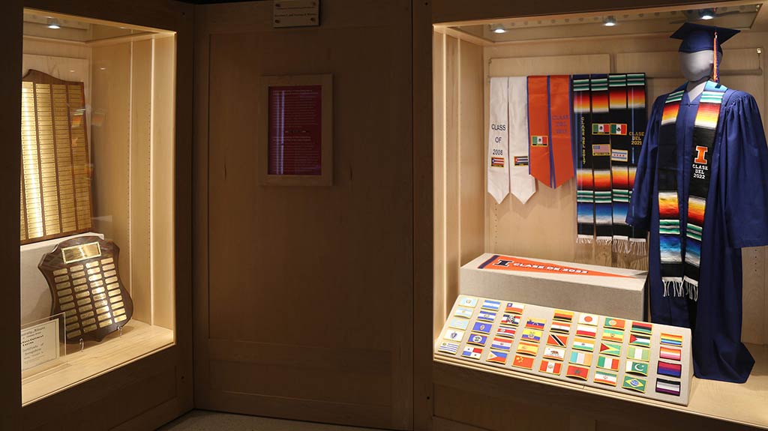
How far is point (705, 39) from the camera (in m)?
2.77
